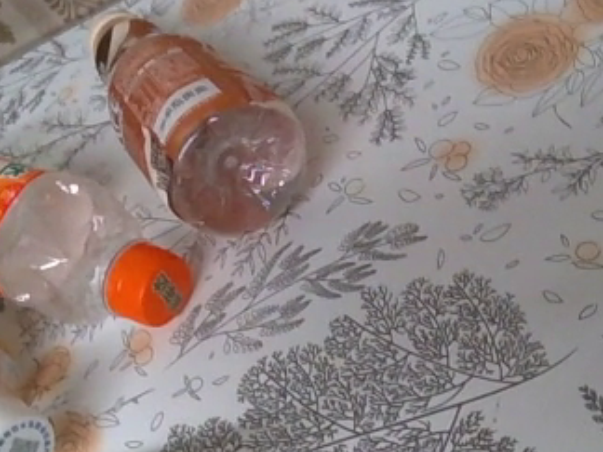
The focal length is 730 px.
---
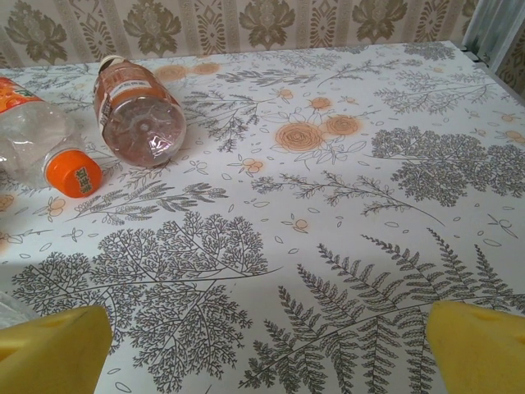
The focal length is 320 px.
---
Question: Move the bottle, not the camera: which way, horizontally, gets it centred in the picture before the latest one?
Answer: right

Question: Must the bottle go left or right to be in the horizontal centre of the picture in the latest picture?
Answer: right

